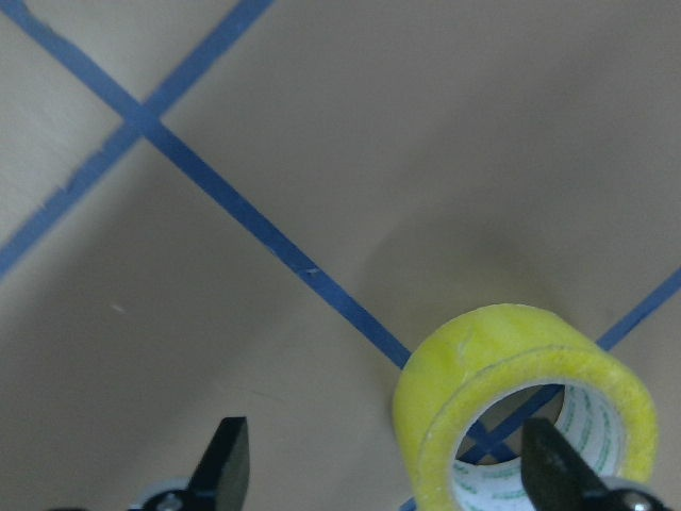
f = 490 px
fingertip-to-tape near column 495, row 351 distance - 7.6 cm
